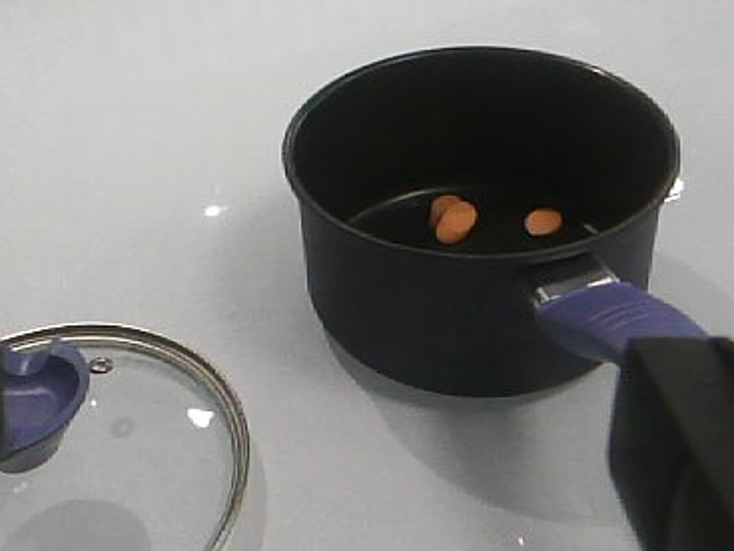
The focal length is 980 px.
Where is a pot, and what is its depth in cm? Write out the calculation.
Location: (505, 310)
Opposite edges: (303, 242), (663, 199)
Span in the image = sqrt((663 - 303)^2 + (242 - 199)^2) = 363 px
True span: about 14.8 cm
Depth = focal length * true span / span in the image = 980 * 14.8 / 363 = 40.0 cm
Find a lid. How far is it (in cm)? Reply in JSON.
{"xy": [84, 544], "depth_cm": 37.9}
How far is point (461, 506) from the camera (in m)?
0.379
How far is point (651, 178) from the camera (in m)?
0.422
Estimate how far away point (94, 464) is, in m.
0.411
